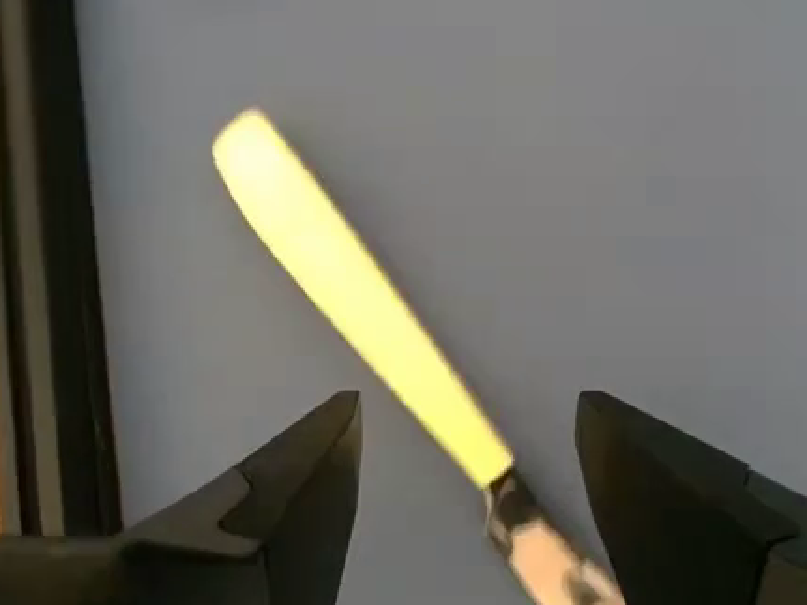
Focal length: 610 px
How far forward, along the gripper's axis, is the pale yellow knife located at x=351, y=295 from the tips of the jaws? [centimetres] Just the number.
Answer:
4.6
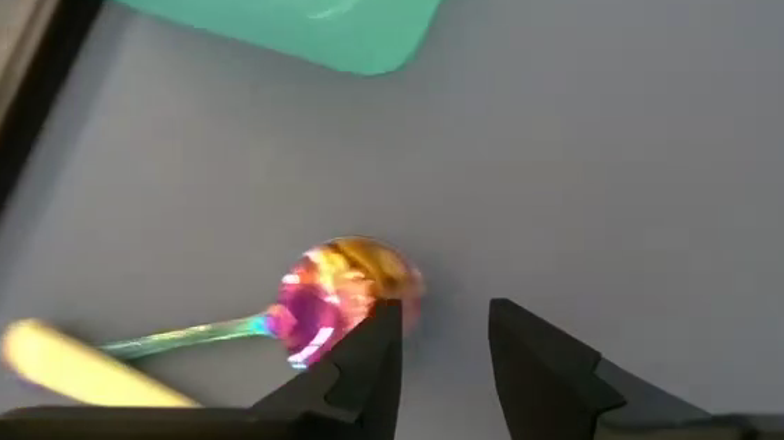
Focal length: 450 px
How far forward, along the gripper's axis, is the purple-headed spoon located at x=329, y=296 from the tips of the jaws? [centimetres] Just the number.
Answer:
2.9
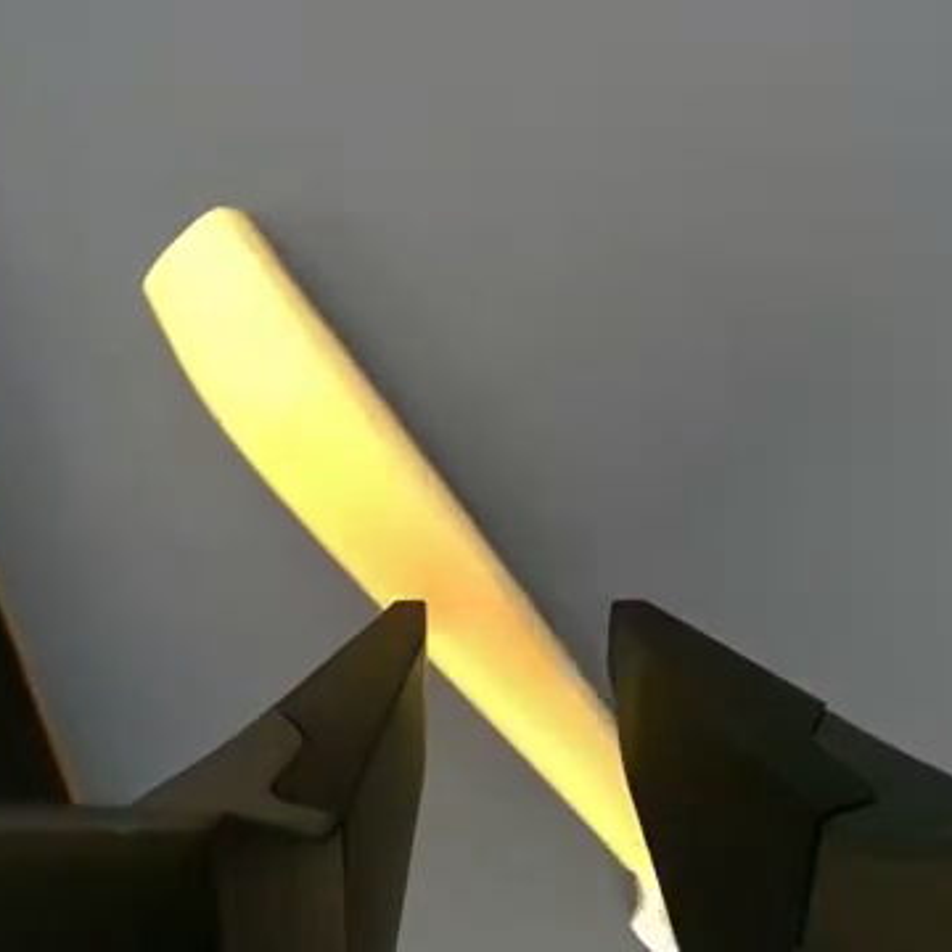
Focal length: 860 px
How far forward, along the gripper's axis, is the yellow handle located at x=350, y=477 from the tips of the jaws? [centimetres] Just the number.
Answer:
2.0
